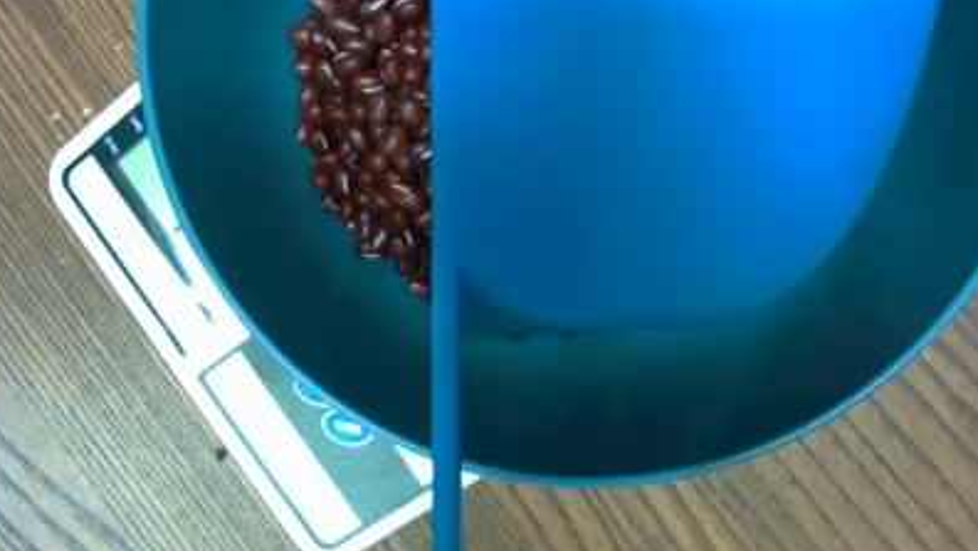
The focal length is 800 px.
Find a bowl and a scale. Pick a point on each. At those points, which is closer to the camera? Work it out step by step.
Bowl: at (596, 406), depth ≈ 18.0 cm
Scale: at (339, 480), depth ≈ 24.4 cm
Comparison: 18.0 < 24.4
Answer: bowl
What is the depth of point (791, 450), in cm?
24.9
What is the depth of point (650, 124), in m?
0.173
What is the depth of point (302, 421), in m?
0.243
